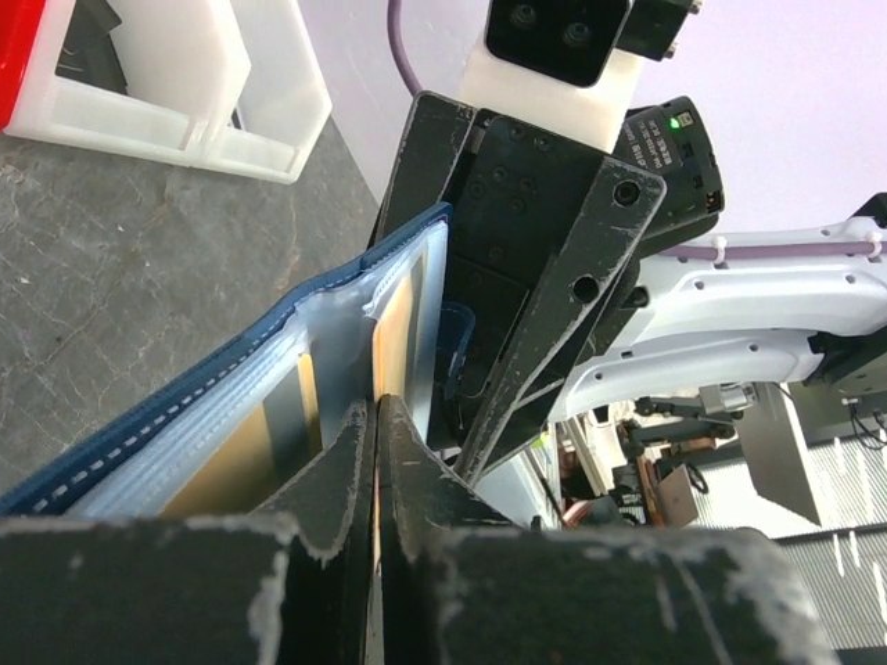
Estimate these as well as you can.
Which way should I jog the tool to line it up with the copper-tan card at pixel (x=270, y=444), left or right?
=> Left.
